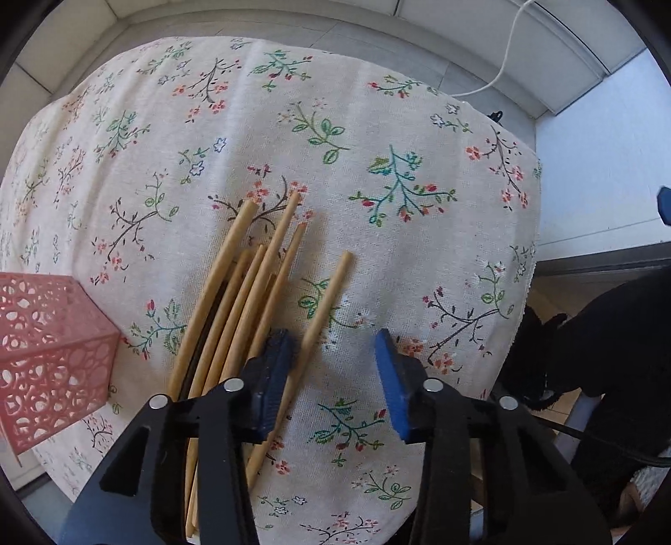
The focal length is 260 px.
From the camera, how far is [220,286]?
11.9 centimetres

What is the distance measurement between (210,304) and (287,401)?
61 millimetres

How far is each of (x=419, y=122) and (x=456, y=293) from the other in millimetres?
100

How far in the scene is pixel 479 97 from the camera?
1.376 ft

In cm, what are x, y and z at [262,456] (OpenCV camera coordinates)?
(-4.1, 10.1, 11.4)

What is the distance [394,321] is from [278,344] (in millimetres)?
56

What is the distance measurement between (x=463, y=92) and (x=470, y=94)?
0.77 inches

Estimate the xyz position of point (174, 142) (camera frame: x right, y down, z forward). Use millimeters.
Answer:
(-98, -80, 120)

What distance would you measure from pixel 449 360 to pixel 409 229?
0.236 feet

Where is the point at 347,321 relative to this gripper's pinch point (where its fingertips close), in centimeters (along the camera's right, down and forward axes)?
(0.6, -1.3, -1.0)

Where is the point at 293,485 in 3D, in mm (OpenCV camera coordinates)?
(-25, 126, 115)

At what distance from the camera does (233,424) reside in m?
0.06

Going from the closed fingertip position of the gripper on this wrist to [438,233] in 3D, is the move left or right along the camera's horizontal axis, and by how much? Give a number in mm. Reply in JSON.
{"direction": "right", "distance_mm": 54}

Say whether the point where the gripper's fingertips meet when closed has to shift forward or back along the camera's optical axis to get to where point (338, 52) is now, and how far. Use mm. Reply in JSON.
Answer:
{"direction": "forward", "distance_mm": 278}

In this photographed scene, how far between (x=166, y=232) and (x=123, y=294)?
48 millimetres

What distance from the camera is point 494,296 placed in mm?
124

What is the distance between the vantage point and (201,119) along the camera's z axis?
121 mm

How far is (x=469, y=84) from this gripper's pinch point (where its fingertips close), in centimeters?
64.5

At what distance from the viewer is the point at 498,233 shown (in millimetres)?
126

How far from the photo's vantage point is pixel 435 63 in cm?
42.2

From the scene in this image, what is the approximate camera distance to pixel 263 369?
87 mm

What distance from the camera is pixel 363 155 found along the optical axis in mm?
125
